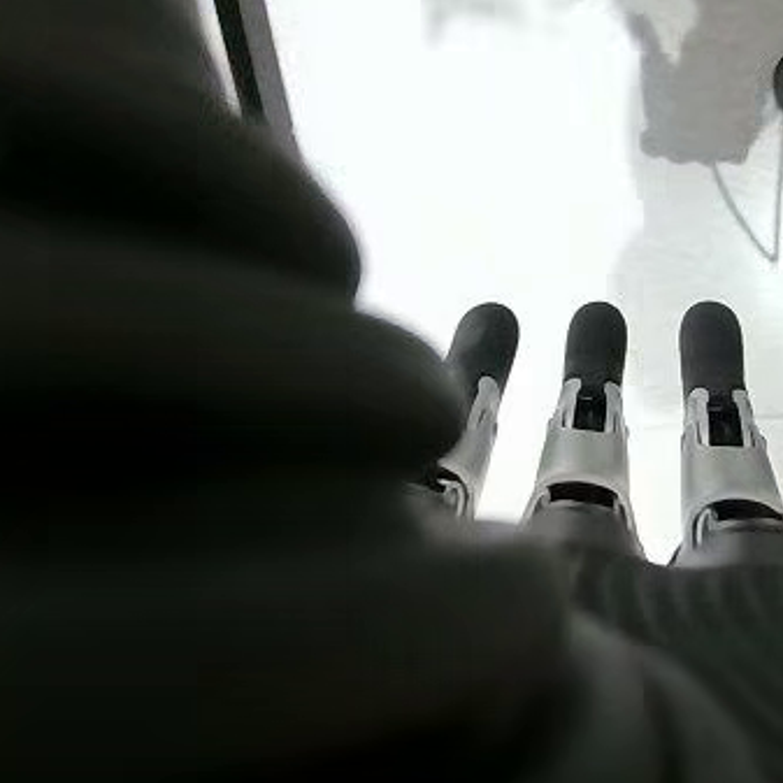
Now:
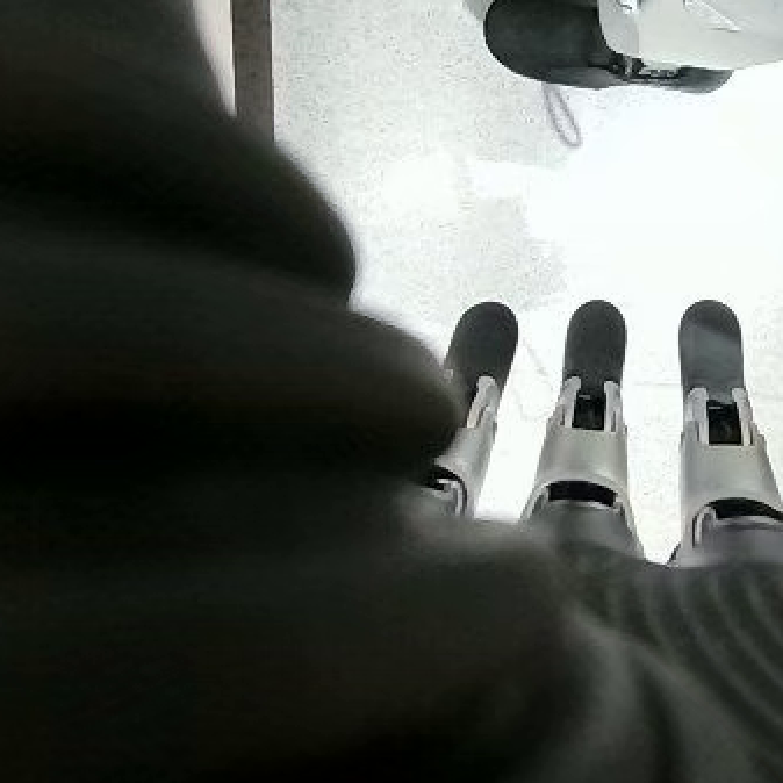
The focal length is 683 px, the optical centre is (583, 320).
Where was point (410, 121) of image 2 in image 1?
[451, 223]
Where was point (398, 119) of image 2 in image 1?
[442, 224]
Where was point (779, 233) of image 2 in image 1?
out of view
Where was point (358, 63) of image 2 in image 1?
[404, 191]
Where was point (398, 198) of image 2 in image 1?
[457, 288]
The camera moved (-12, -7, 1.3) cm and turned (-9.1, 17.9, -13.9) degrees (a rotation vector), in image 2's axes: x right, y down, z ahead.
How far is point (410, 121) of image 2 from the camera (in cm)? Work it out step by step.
Match in image 1: (451, 223)
Lens distortion: small
Without the rotation = (451, 223) rotated by (9.1, -17.9, 13.9) degrees = (245, 28)
Shift in x = 245 - 410 = -165 px
Pixels from centre = 245 - 583 = -338 px
Depth = (focal length * move right - pixels from centre * move ahead) / shift = (683 * (-12) - (-338) * 1.3) / (-165) = (-8196 - (-439.4)) / (-165) = -7756.6 / (-165) = 47.0 cm
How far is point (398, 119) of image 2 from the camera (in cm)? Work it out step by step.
Match in image 1: (442, 224)
Lens distortion: small
Without the rotation = (442, 224) rotated by (9.1, -17.9, 13.9) degrees = (234, 25)
Shift in x = 234 - 398 = -164 px
Pixels from centre = 234 - 583 = -349 px
Depth = (focal length * move right - pixels from centre * move ahead) / shift = (683 * (-12) - (-349) * 1.3) / (-164) = (-8196 - (-453.7)) / (-164) = -7742.3 / (-164) = 47.2 cm
